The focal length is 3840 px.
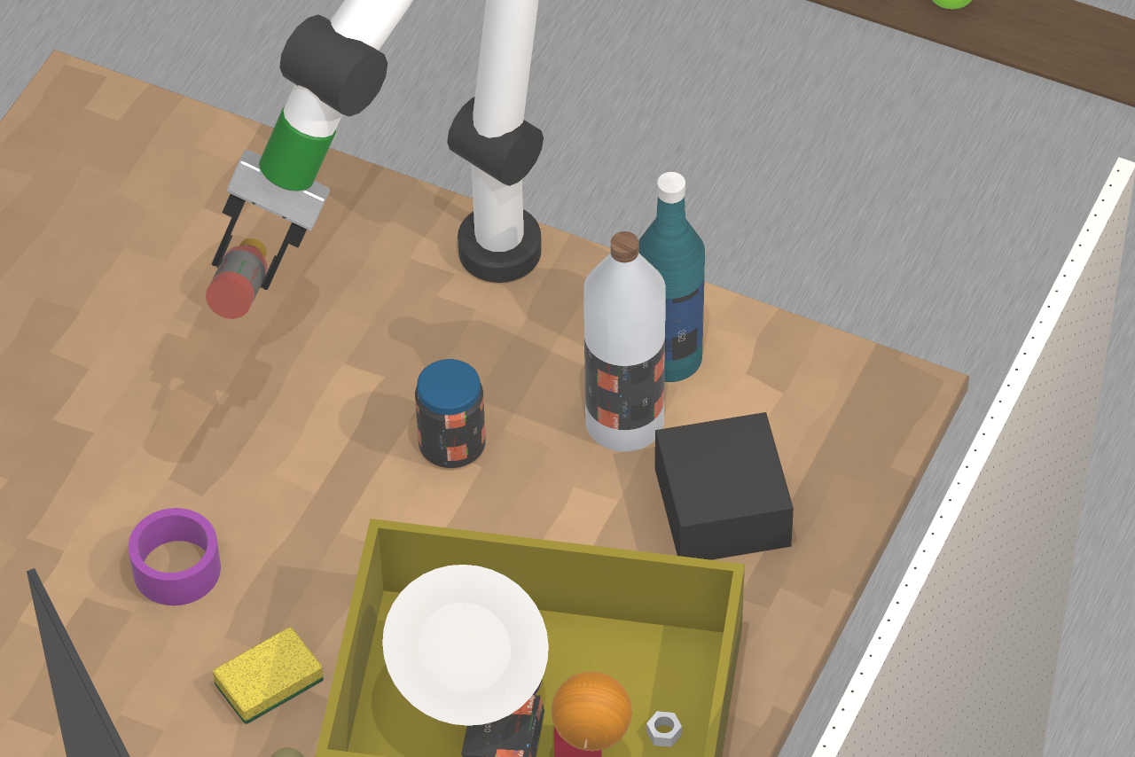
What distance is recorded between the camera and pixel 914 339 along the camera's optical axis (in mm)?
5484

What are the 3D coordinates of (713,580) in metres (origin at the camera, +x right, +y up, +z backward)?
(0.154, -0.212, -4.043)

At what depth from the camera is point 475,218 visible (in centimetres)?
438.2

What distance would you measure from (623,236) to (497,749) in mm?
556

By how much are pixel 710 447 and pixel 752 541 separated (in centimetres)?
11.2

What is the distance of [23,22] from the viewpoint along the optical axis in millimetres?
5885

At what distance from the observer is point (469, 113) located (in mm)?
4272

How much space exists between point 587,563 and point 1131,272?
1733mm

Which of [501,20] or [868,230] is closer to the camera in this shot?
[501,20]

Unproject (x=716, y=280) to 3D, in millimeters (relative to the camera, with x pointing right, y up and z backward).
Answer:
(215, 142, -5555)

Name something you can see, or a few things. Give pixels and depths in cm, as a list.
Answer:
- nut [664,737]: 401.7 cm
- box [724,487]: 414.8 cm

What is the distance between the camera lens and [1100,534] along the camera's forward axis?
207.55 inches

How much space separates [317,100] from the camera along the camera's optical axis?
12.578 ft

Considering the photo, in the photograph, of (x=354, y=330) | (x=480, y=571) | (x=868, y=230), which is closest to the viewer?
(x=480, y=571)

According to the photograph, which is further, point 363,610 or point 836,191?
point 836,191

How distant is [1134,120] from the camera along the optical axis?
5734 millimetres

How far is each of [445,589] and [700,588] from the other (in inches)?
10.75

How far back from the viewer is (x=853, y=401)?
4310 millimetres
